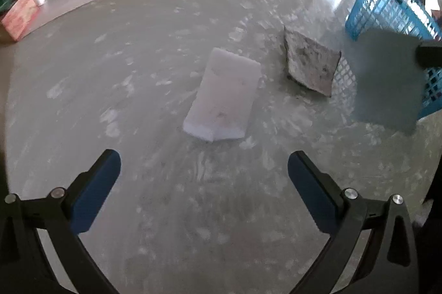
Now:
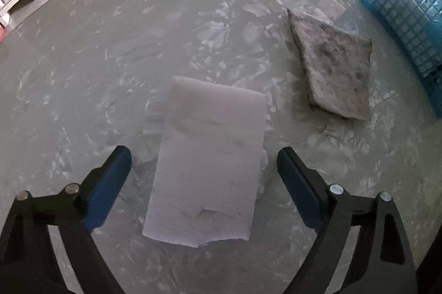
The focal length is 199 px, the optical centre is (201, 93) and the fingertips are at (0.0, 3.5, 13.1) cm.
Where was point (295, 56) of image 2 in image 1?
[283, 53]
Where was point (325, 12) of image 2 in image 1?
[312, 32]
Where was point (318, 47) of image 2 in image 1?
[299, 49]
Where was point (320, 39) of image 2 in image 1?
[302, 45]
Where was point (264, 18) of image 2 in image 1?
[269, 30]
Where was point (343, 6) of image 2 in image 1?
[328, 30]
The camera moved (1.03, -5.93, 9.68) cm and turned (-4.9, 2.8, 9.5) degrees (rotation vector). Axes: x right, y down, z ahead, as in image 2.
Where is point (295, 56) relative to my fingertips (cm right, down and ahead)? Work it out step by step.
In image 1: (283, 53)
Lens distortion: too large to triangulate
Depth: about 14.0 cm
Right of the camera: about 7.2 cm
Down from the camera: about -2.8 cm
From the fingertips = (right, down, depth) - fingertips = (7.2, -2.8, 14.0) - (0.0, 3.5, 13.1) = (7.2, -6.3, 0.9) cm
Between the fingers? no
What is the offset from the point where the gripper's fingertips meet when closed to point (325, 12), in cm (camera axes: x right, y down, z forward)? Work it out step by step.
In image 1: (312, 32)
Lens distortion: too large to triangulate
Depth: about 16.3 cm
Right of the camera: about 12.7 cm
Down from the camera: about -8.4 cm
From the fingertips = (right, down, depth) - fingertips = (12.7, -8.4, 16.3) - (0.0, 3.5, 13.1) = (12.7, -11.9, 3.2) cm
Between the fingers? no
